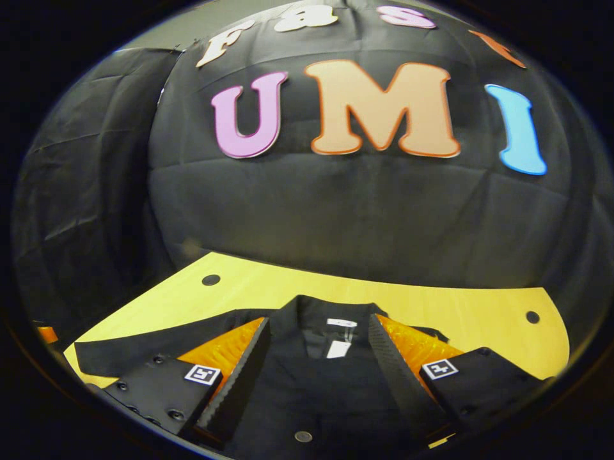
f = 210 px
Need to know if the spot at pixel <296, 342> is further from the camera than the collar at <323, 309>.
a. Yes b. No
b
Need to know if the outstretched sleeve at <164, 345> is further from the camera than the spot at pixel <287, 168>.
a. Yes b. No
b
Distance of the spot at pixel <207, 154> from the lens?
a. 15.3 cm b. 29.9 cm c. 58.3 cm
c
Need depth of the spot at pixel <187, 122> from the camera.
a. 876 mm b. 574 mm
b
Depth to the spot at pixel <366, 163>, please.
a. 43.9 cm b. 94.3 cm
a
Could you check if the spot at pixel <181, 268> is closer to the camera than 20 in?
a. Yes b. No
b
